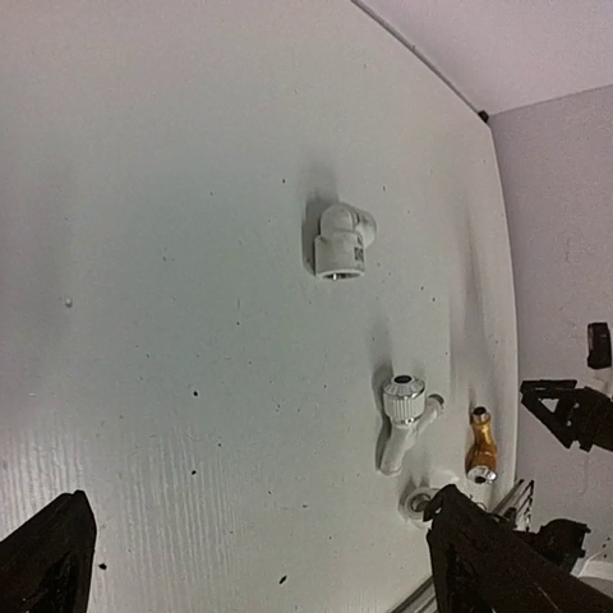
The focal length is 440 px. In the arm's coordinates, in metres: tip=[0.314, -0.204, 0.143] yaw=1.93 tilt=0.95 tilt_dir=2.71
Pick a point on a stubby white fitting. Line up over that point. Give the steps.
Stubby white fitting: pixel (346, 226)
Where the gripper would land: (65, 437)
Offset right in the picture: about 0.181 m
Offset up in the picture: about 0.139 m
Picture right, in the arm's axes = (cos(yaw), sin(yaw)) = (cos(1.93), sin(1.93)) = (-0.352, 0.936)
Picture up, in the arm's axes = (-sin(yaw), cos(yaw)) = (-0.936, -0.352)
Move = offset right * picture right + offset up * picture up = 0.181 * (-0.352, 0.936) + 0.139 * (-0.936, -0.352) = (-0.194, 0.120) m
Target = tip + move = (0.314, -0.204) + (-0.194, 0.120) = (0.120, -0.084) m
Length of the move = sqrt((-0.194)^2 + 0.120^2) = 0.228 m
Lined up before the move (within 0.02 m)? 0.228 >= 0.02, so no
